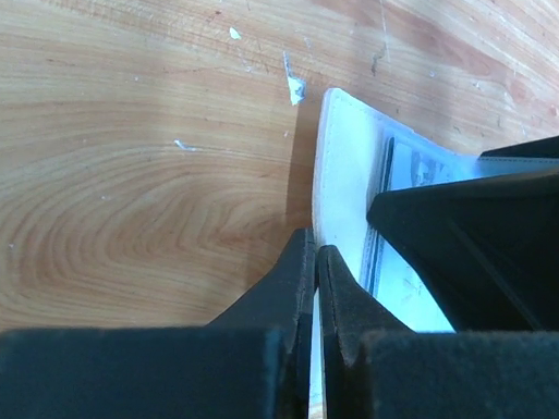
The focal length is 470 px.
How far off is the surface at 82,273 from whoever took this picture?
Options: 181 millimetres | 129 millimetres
129 millimetres
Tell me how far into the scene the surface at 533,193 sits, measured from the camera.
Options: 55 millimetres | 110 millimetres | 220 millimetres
110 millimetres
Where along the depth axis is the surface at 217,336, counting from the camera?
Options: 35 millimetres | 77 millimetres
35 millimetres
